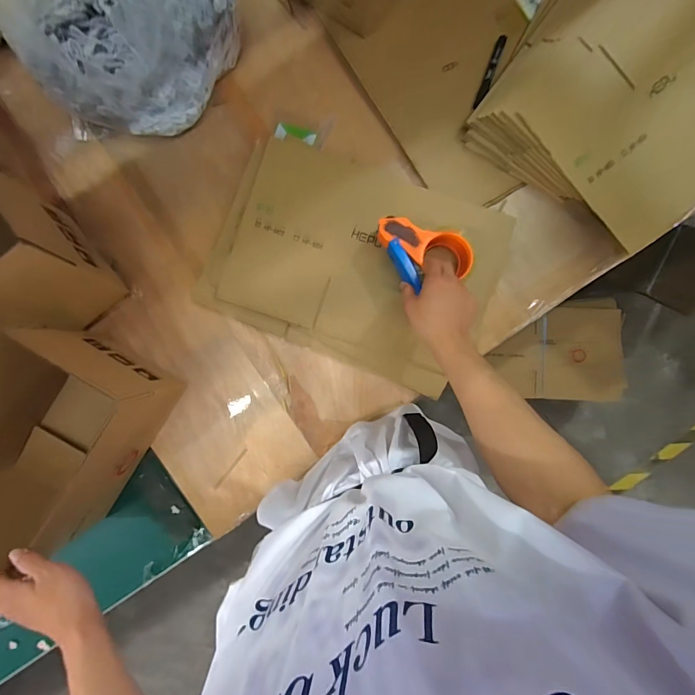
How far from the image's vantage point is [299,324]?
64.1 centimetres

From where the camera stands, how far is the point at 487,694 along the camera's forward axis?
16.1cm

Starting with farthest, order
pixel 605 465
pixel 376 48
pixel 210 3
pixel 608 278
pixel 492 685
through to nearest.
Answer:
pixel 605 465
pixel 608 278
pixel 376 48
pixel 210 3
pixel 492 685

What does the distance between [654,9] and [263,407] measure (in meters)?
0.857

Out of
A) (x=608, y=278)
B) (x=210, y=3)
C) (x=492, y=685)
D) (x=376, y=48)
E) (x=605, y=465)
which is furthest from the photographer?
(x=605, y=465)

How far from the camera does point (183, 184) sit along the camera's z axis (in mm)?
666

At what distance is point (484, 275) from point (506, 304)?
6.4cm

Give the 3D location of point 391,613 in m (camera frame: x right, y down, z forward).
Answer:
(0.024, 0.142, 0.205)

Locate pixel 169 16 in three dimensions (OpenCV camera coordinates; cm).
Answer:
(-27.5, -51.0, 59.2)

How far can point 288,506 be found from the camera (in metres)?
0.474

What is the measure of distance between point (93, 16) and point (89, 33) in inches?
1.77

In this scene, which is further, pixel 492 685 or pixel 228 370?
pixel 228 370

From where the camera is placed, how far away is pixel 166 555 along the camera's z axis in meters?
0.649

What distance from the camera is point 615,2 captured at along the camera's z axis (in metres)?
0.593

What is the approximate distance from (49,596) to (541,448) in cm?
54.3

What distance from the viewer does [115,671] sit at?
1.352 feet

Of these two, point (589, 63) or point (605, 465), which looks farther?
point (605, 465)

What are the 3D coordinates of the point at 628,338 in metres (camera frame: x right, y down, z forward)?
(1.041, -0.032, 1.423)

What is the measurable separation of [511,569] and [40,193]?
2.811 feet

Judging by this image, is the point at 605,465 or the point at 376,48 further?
the point at 605,465

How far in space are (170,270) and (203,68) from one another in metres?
0.327

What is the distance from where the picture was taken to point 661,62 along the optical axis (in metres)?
0.589

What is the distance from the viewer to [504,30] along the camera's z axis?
65.3cm
